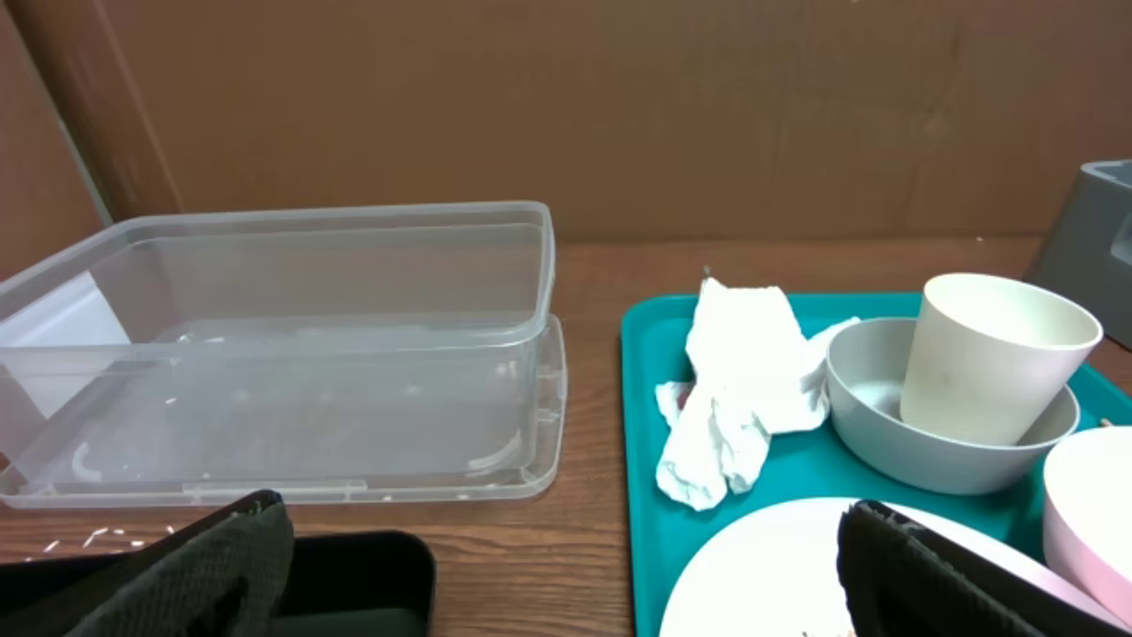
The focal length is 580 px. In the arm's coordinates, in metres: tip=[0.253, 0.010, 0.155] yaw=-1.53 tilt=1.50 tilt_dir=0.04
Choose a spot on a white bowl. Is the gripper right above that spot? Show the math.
White bowl: at (1093, 462)
Where the gripper would land: below the image
Error right in the image: about 0.239 m
Error up in the image: about 0.129 m
Image right, in the arm's axes = (cos(yaw), sin(yaw)) = (cos(-1.53), sin(-1.53)) = (0.041, -0.999)
Image up, in the arm's axes = (-sin(yaw), cos(yaw)) = (0.999, 0.041)
Move = error right * image right + error up * image up = 0.239 * (0.041, -0.999) + 0.129 * (0.999, 0.041) = (0.139, -0.233) m
New position = tip + move = (0.253, 0.010) + (0.139, -0.233) = (0.392, -0.223) m
Distance to move = sqrt(0.139^2 + (-0.233)^2) = 0.271 m
Lined up (within 0.02 m)? 0.271 >= 0.02, so no
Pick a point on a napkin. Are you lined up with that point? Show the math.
Napkin: at (756, 397)
Where the gripper would land: below the image
Error right in the image: about 0.105 m
Error up in the image: about 0.198 m
Image right, in the arm's axes = (cos(yaw), sin(yaw)) = (cos(-1.53), sin(-1.53)) = (0.041, -0.999)
Image up, in the arm's axes = (-sin(yaw), cos(yaw)) = (0.999, 0.041)
Move = error right * image right + error up * image up = 0.105 * (0.041, -0.999) + 0.198 * (0.999, 0.041) = (0.202, -0.097) m
New position = tip + move = (0.253, 0.010) + (0.202, -0.097) = (0.455, -0.087) m
Distance to move = sqrt(0.202^2 + (-0.097)^2) = 0.224 m
Lined up (within 0.02 m)? 0.224 >= 0.02, so no
